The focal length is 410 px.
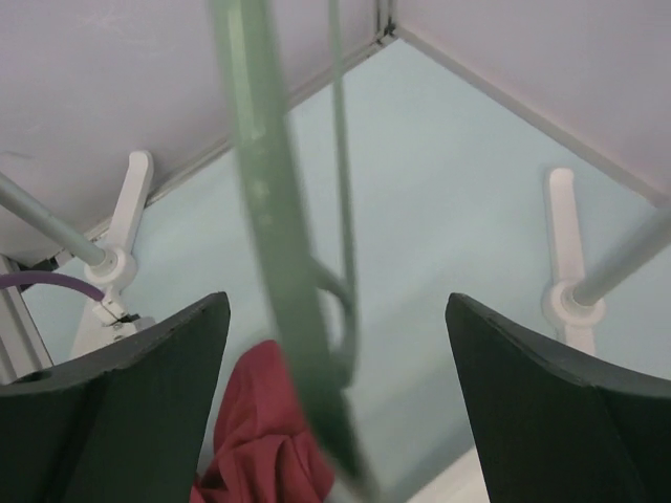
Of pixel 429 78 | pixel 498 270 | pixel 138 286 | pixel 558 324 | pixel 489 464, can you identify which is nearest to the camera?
pixel 489 464

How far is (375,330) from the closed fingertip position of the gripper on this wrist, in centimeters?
34.1

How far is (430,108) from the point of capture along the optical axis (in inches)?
24.75

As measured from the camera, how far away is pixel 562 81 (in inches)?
21.68

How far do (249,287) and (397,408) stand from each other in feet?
0.755

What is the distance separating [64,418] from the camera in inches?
2.43

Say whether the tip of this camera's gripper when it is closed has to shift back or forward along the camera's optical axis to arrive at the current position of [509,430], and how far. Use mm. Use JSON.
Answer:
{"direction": "back", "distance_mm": 54}

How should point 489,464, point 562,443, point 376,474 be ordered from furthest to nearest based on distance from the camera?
point 376,474 > point 489,464 > point 562,443

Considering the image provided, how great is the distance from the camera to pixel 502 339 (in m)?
0.099

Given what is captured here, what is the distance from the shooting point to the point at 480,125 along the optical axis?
0.606 meters

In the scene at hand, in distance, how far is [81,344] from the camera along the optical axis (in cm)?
48.3

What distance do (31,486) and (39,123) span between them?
0.576 metres

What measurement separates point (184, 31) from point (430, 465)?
0.598 meters

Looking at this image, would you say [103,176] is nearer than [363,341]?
No

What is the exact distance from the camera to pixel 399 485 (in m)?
0.407

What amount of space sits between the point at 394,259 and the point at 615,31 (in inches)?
14.27

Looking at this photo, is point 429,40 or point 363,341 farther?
point 429,40

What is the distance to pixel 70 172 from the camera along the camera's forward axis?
56.2 centimetres

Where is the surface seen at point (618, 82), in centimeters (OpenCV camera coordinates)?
(33.9, -20.9, 49.4)

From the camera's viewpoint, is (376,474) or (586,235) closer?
(376,474)

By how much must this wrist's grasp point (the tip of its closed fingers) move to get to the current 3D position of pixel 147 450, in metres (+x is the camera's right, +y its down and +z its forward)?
(-0.041, 0.026, -0.062)

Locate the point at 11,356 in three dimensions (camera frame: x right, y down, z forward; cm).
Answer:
(-41.2, 12.9, 50.7)

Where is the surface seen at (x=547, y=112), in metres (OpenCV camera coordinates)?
(0.306, -0.208, 0.599)

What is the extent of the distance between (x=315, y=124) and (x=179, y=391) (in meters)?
0.582

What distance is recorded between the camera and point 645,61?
45.7cm

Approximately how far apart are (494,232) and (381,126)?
0.235 metres

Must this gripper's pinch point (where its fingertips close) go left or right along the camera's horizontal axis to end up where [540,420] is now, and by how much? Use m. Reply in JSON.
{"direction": "right", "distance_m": 0.041}
